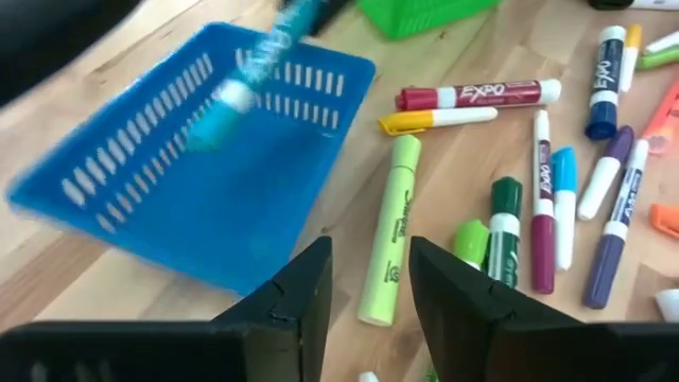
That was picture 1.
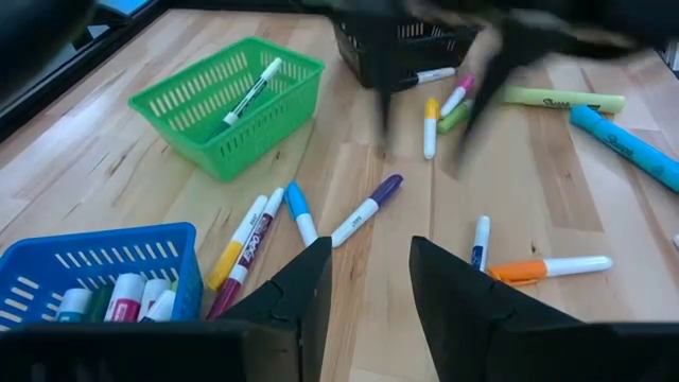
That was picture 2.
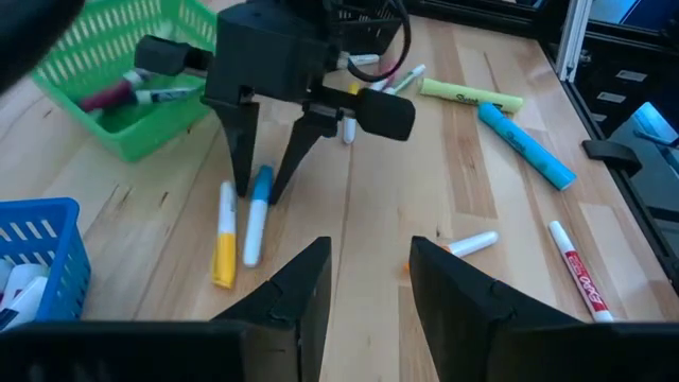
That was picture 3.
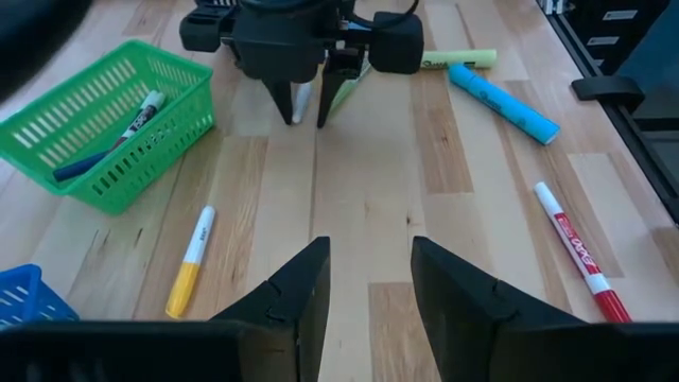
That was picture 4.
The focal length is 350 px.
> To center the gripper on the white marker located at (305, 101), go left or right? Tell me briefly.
Easy: left.
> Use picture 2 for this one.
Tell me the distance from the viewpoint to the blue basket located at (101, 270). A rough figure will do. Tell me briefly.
Approximately 226mm.
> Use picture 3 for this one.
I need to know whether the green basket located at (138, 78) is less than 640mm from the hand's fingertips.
yes
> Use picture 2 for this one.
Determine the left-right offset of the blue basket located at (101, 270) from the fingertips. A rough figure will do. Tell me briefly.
Something like 170mm left.
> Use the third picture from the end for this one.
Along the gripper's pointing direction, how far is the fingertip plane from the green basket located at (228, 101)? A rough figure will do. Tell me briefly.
About 293mm.
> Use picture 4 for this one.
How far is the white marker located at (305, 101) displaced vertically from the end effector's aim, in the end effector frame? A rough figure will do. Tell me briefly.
Move 25mm up.
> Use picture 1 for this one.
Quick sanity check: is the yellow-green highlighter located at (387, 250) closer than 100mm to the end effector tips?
yes
